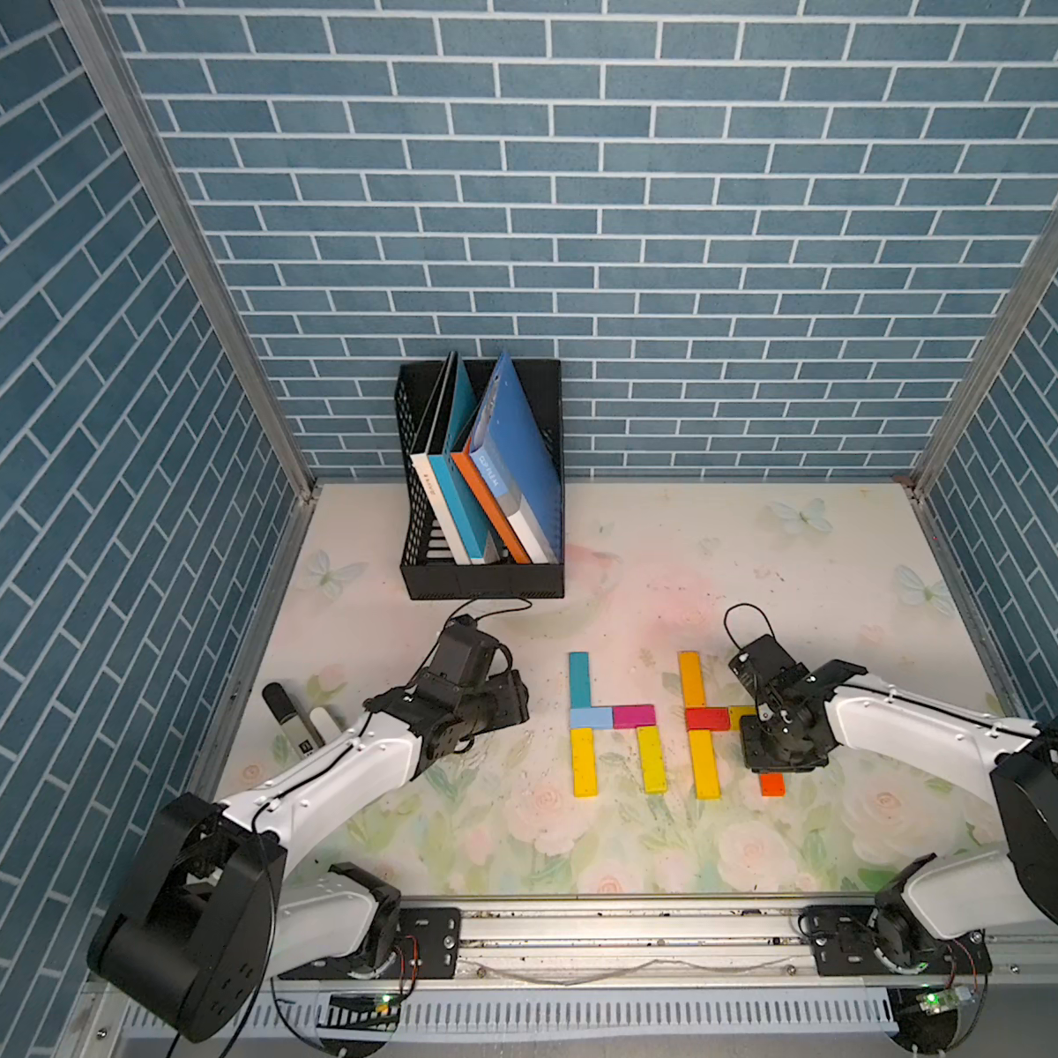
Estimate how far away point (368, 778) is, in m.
0.55
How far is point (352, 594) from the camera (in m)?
1.08
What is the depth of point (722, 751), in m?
0.91
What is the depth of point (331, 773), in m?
0.52
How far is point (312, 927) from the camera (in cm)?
54.9
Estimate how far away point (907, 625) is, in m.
1.05
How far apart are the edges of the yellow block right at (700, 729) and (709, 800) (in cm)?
9.3
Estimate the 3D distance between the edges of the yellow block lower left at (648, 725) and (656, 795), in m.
0.09
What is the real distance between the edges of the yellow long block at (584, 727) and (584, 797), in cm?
9.1
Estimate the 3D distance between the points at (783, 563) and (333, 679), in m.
0.76
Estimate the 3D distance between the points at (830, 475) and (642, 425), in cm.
40.3
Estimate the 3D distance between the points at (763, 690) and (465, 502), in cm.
46.4
